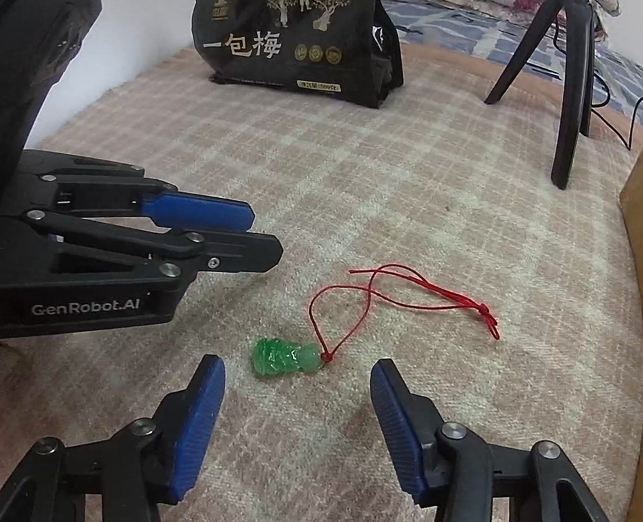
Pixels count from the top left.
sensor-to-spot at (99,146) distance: 30 centimeters.
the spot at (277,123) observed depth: 27 centimeters.
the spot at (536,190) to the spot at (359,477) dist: 21 centimeters.
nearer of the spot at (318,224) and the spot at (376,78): The spot at (318,224).
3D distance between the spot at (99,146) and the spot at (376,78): 29 centimeters.
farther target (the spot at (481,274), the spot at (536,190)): The spot at (536,190).
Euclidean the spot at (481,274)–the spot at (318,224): 9 centimeters.
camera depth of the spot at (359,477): 11 centimeters.
